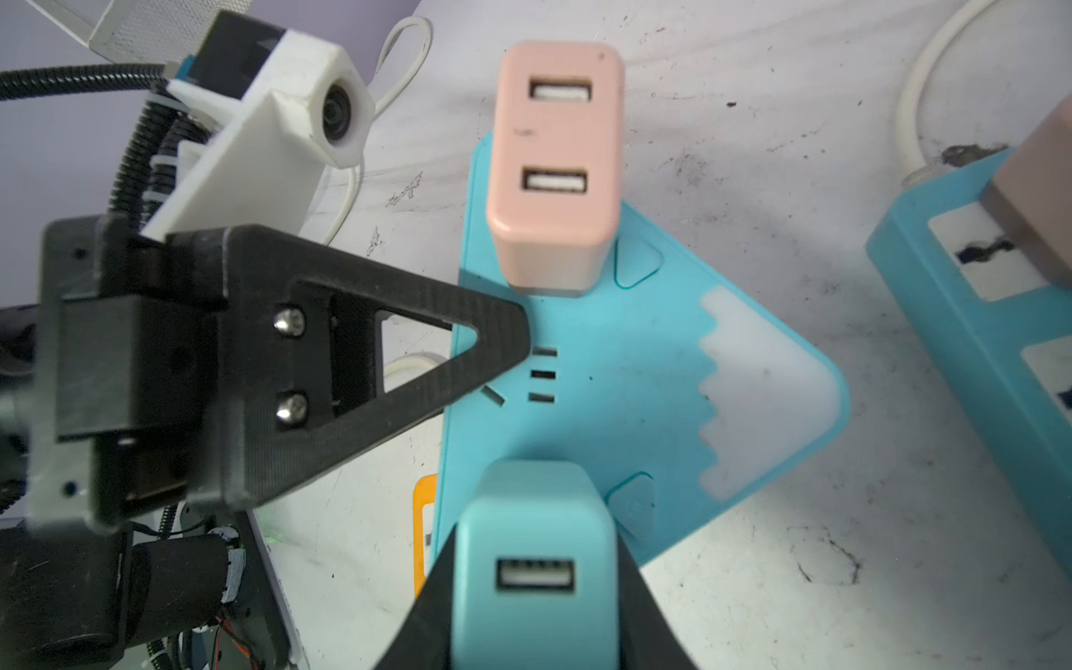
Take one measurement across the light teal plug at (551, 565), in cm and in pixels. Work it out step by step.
Physical span ≈ 2.6 cm
Endpoints: (454, 565), (616, 565)
Apparent span = 616 - 454 = 162 px
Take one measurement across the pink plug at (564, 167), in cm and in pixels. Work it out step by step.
Physical span ≈ 2.6 cm
Endpoints: (491, 161), (621, 172)
Apparent span = sqrt((621 - 491)^2 + (172 - 161)^2) = 130 px
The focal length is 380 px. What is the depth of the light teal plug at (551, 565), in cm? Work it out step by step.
Distance from the camera = focal length * physical span / apparent span = 380 * 2.6 / 162 = 6.1 cm
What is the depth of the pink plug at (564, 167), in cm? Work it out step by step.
Distance from the camera = focal length * physical span / apparent span = 380 * 2.6 / 130 = 7.6 cm
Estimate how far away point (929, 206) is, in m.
0.143
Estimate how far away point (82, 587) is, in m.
0.220
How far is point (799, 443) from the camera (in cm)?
10.4
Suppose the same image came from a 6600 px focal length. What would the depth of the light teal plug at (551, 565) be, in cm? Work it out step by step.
Distance from the camera = focal length * physical span / apparent span = 6600 * 2.6 / 162 = 105.9 cm
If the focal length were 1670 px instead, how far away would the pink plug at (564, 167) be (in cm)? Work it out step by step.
Distance from the camera = focal length * physical span / apparent span = 1670 * 2.6 / 130 = 33.4 cm
